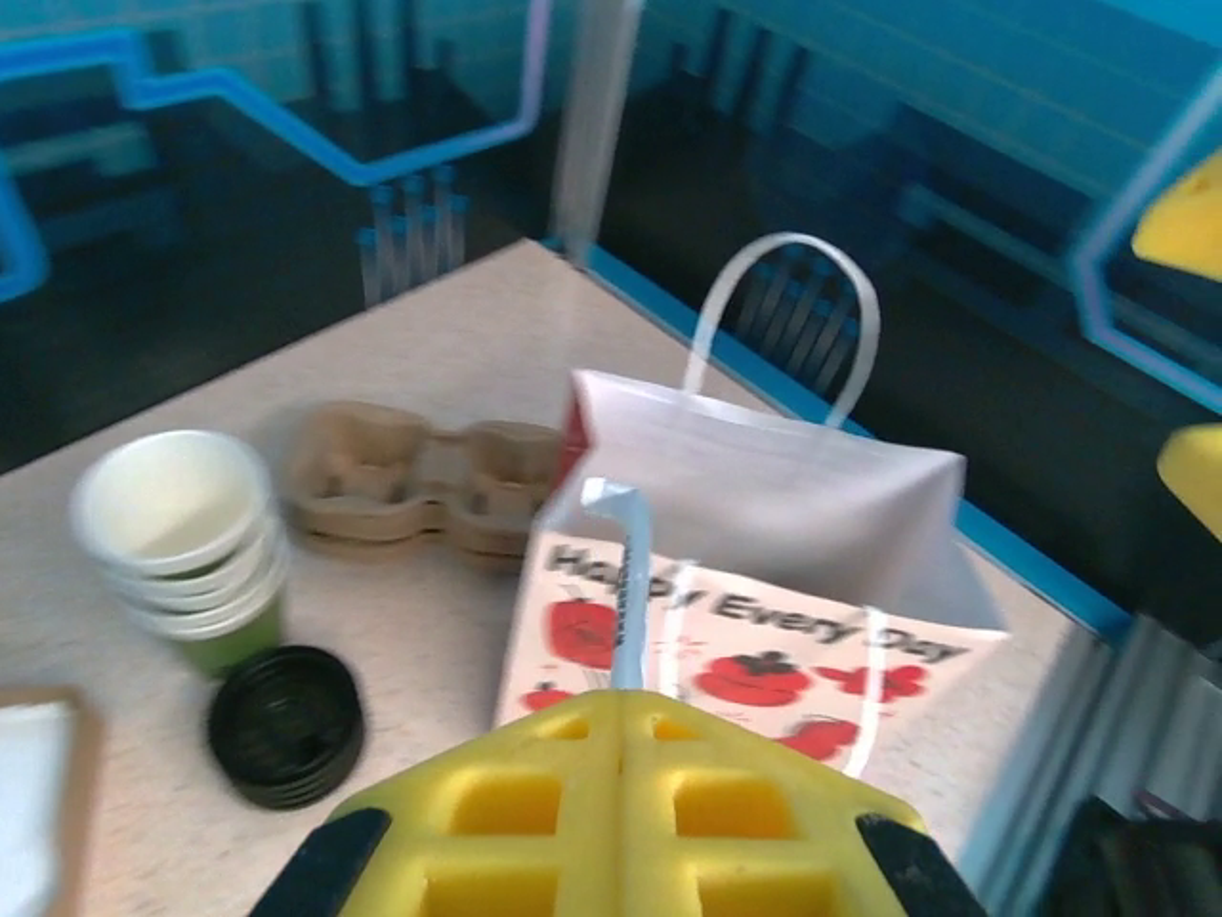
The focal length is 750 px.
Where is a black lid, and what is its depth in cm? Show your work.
Location: (287, 725)
Edges: (253, 657), (322, 796)
Apparent span = sqrt((322 - 253)^2 + (796 - 657)^2) = 155 px
True span ≈ 9.5 cm
Distance = focal length * true span / apparent span = 750 * 9.5 / 155 = 46.0 cm
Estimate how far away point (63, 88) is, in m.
0.461
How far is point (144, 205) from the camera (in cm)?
53.7
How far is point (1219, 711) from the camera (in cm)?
62.5
